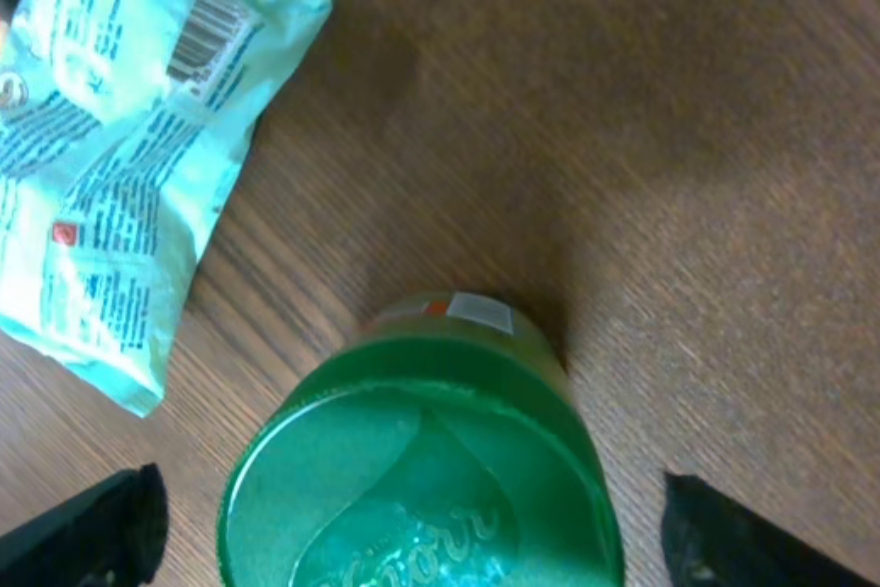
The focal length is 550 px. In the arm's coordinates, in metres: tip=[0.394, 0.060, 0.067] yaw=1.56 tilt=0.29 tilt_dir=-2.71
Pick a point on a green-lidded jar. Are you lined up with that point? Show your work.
Green-lidded jar: pixel (417, 494)
Where the gripper would land: (399, 505)
Offset right in the image ≈ 0.004 m
Offset up in the image ≈ 0.005 m
Image right, in the arm's axes = (cos(yaw), sin(yaw)) = (cos(1.56), sin(1.56)) = (0.011, 1.000)
Image up, in the arm's axes = (-sin(yaw), cos(yaw)) = (-1.000, 0.011)
Move = offset right * image right + offset up * image up = 0.004 * (0.011, 1.000) + 0.005 * (-1.000, 0.011) = (-0.005, 0.004) m
New position = tip + move = (0.394, 0.060) + (-0.005, 0.004) = (0.389, 0.064) m
Length of the move = sqrt((-0.005)^2 + 0.004^2) = 0.006 m
Lined up (within 0.02 m)? 0.006 < 0.02, so yes
